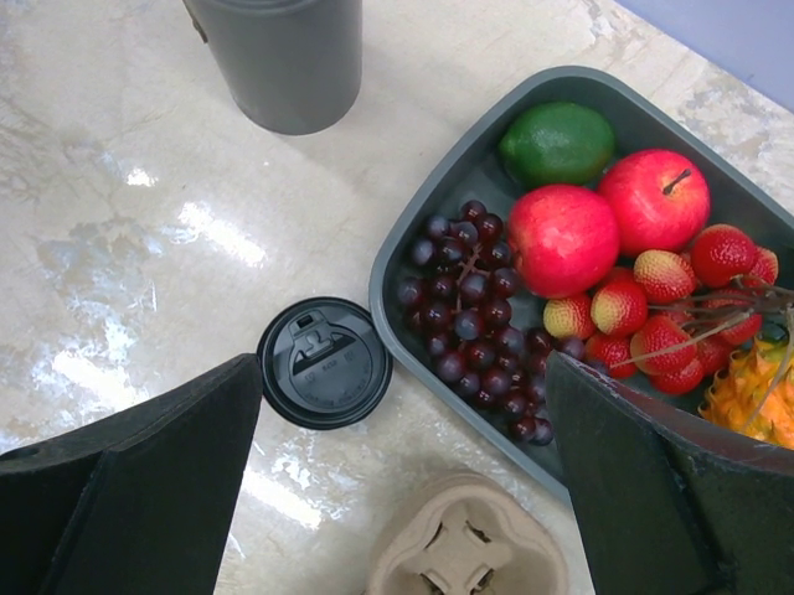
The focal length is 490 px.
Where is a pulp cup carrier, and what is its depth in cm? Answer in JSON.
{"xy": [465, 546], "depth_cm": 32.5}
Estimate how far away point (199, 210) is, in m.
0.371
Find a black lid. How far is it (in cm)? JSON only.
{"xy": [326, 361], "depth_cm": 34.6}
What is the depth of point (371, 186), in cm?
38.5
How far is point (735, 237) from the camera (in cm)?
30.8
